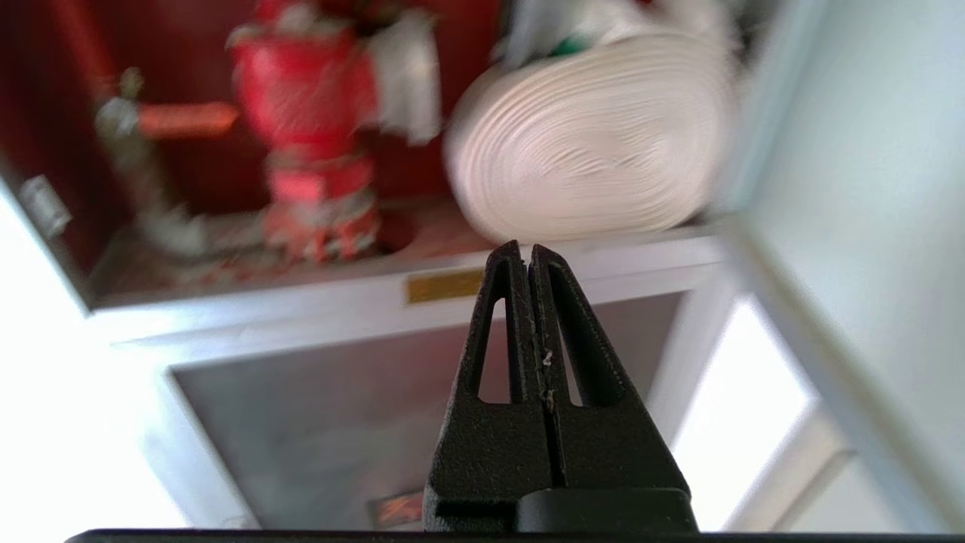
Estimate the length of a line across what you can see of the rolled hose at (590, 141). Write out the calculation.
Real size ≈ 18.2 cm
Opposite edges: (582, 51), (600, 234)
Size in the image = √((600 − 582)² + (234 − 51)²) = 184 px
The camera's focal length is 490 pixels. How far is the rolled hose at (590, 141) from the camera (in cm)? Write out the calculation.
Depth = focal length × real size ÷ size in the image = 490 × 18.2 ÷ 184 = 48.5 cm
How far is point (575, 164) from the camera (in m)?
0.48
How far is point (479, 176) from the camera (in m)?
0.46
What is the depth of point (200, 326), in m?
0.45
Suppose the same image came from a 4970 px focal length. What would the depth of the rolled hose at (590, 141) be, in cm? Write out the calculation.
Depth = focal length × real size ÷ size in the image = 4970 × 18.2 ÷ 184 = 491.6 cm
